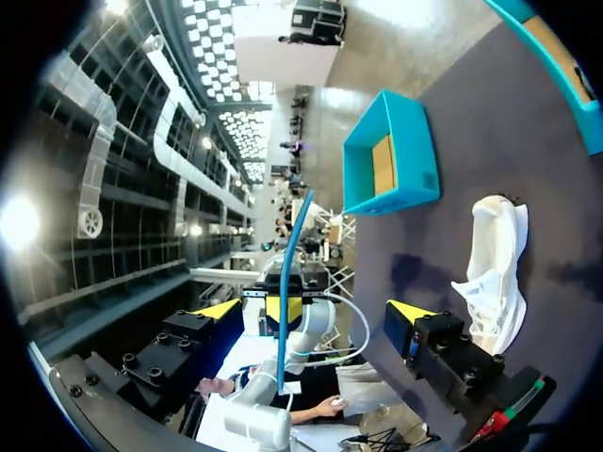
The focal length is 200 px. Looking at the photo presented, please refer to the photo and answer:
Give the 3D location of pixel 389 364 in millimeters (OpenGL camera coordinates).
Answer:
(274, -490, -572)

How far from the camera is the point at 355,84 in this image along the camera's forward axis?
282.0 cm

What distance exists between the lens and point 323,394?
78.4cm

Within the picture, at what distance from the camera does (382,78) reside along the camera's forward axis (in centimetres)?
193.3

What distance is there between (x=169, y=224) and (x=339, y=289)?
18.981 feet

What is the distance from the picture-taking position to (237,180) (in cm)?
808.2

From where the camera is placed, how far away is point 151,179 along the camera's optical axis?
4.092 meters

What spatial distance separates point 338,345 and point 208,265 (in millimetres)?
6315

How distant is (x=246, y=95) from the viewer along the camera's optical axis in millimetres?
5803

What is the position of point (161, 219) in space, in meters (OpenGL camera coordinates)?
(-4.846, 0.372, -4.899)

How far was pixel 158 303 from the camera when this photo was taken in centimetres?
437.5

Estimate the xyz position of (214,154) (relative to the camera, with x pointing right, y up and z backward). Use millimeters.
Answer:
(-4246, 3242, -7168)

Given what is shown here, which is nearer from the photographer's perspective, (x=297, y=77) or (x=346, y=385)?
(x=346, y=385)

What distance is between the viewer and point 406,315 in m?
0.084

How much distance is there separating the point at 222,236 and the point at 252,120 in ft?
16.774

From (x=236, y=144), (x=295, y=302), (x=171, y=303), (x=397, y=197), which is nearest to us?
(x=295, y=302)

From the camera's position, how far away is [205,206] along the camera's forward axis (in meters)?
7.401

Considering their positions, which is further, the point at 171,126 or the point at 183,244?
the point at 183,244

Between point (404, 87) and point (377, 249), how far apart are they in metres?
1.930

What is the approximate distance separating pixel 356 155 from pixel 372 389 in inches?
47.47

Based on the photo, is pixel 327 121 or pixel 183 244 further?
pixel 183 244

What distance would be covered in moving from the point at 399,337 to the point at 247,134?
875.4cm

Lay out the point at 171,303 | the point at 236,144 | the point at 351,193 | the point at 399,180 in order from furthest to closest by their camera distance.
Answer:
the point at 236,144 → the point at 171,303 → the point at 351,193 → the point at 399,180
